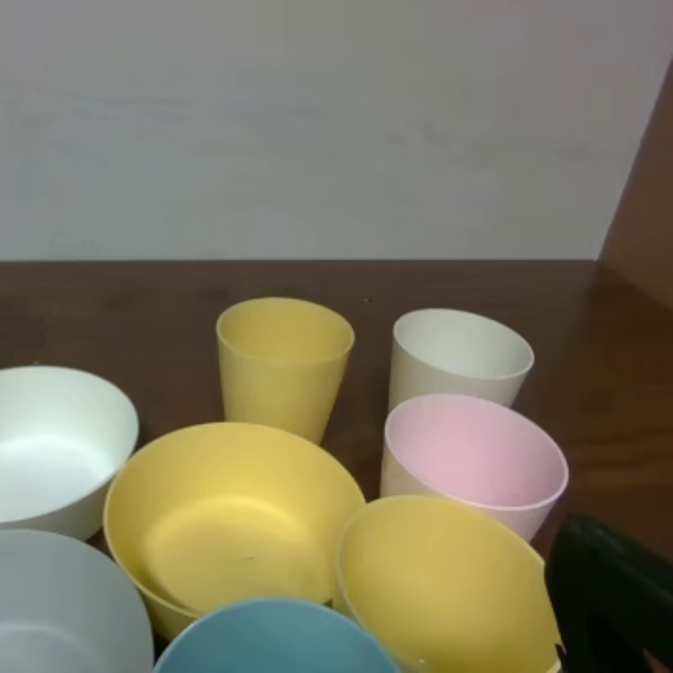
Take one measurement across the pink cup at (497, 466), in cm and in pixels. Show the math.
Physical size ≈ 7.8 cm
Endpoints: (385, 433), (566, 487)
Apparent size = √((566 - 385)² + (487 - 433)²) = 189 px
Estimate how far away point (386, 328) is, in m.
0.531
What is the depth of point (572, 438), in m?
0.412
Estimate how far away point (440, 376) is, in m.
0.315
